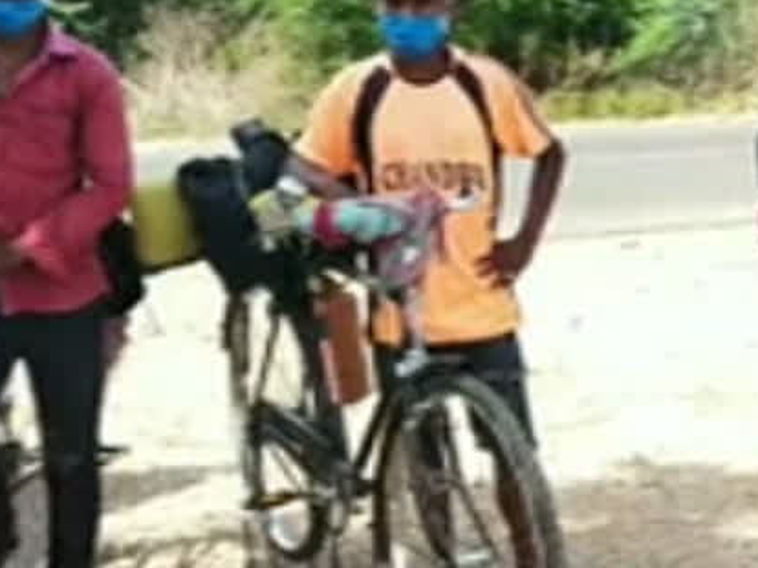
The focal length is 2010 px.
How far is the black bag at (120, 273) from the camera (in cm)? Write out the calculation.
Endpoints: (116, 219), (126, 314)
True size ≈ 24.6 cm
Size in pixels = √((126 − 116)² + (314 − 219)²) = 96 px
Depth = focal length × true size / size in pixels = 2010 × 24.6 / 96 = 515.1 cm
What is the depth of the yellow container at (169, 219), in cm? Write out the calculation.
Endpoints: (149, 181), (174, 268)
True size ≈ 24.0 cm
Size in pixels = √((174 − 149)² + (268 − 181)²) = 91 px
Depth = focal length × true size / size in pixels = 2010 × 24.0 / 91 = 530.1 cm
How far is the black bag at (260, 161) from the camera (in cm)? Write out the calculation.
Endpoints: (252, 117), (272, 187)
True size ≈ 19.2 cm
Size in pixels = √((272 − 252)² + (187 − 117)²) = 73 px
Depth = focal length × true size / size in pixels = 2010 × 19.2 / 73 = 528.7 cm
